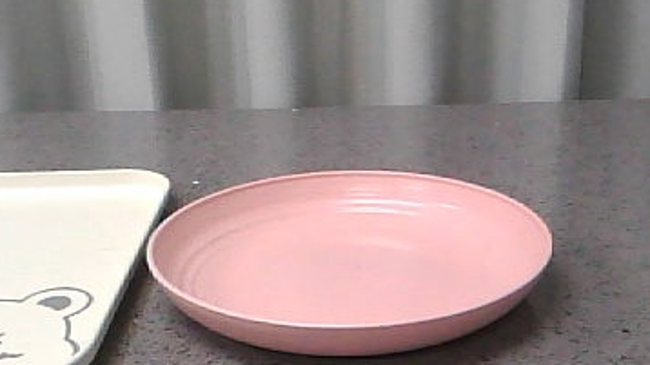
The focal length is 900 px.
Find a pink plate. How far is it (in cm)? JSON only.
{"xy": [331, 264], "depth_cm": 45.7}
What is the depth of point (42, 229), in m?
0.513
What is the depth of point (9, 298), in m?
0.435
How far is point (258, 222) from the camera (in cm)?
49.7
